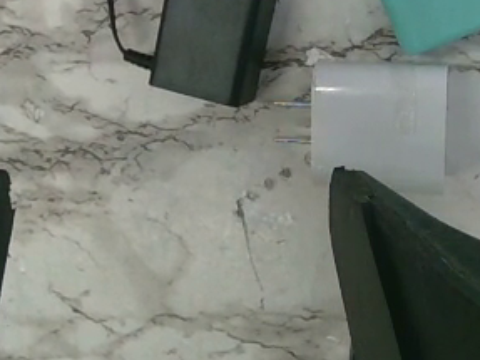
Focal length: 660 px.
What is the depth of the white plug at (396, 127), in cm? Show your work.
Physical size ≈ 4.1 cm
Endpoints: (311, 124), (445, 129)
Size in the image = √((445 − 311)² + (129 − 124)²) = 134 px
Depth = focal length × physical size / size in the image = 660 × 4.1 / 134 = 20.2 cm
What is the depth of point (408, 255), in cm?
9.5
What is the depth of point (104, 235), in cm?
27.7
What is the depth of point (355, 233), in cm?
12.8
